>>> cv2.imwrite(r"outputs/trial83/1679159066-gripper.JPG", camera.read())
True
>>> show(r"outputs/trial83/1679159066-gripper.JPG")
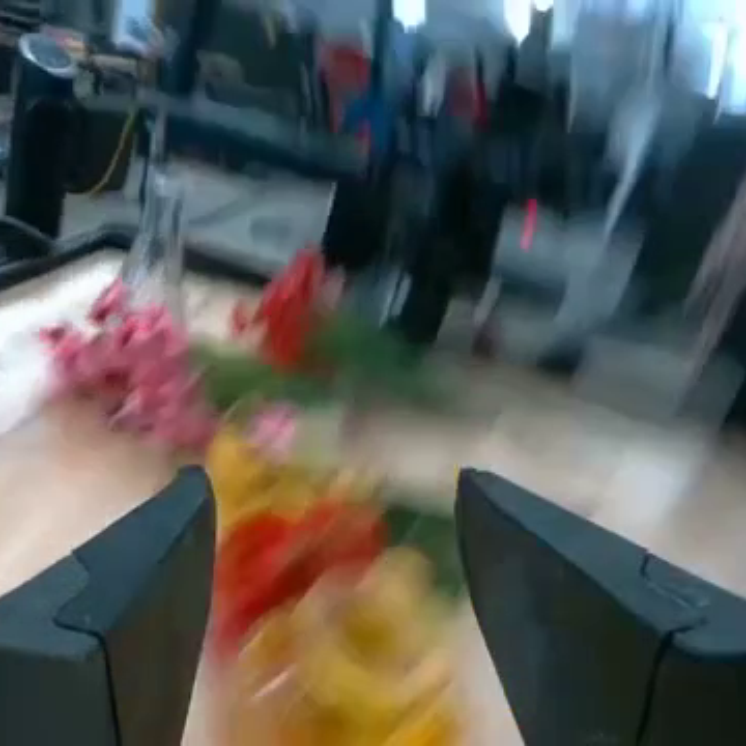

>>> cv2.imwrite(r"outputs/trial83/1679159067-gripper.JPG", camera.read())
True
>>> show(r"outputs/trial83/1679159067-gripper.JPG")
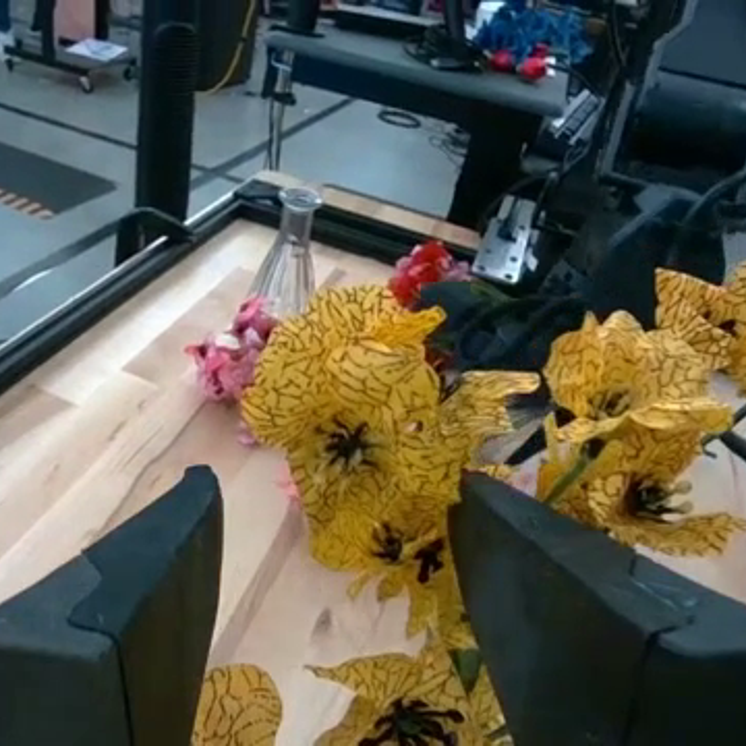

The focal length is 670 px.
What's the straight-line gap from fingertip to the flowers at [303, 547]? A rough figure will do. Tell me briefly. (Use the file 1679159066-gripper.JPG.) 0.20 metres in a straight line.
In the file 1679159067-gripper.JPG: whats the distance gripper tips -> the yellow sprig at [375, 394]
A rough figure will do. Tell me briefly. roughly 0.02 metres
